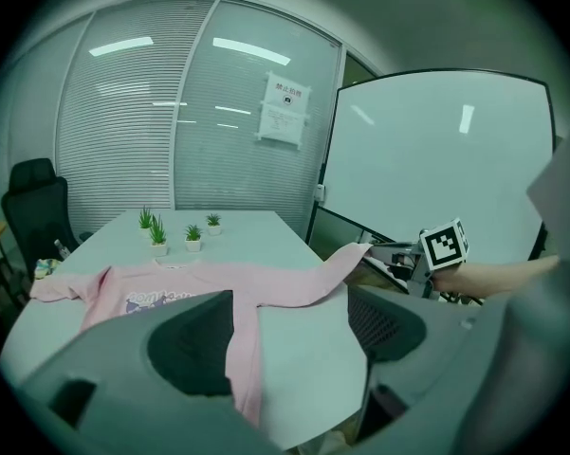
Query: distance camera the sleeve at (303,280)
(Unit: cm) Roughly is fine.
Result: Around 42cm.
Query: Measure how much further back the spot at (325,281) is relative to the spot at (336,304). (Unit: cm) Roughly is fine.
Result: Around 5cm.
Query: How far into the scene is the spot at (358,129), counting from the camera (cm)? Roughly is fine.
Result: Around 68cm.
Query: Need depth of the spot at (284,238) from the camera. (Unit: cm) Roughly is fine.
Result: Around 66cm.
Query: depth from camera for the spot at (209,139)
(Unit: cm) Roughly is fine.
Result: Around 74cm.
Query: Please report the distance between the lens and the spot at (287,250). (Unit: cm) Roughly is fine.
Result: Around 56cm.
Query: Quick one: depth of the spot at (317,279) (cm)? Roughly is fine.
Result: Around 43cm.
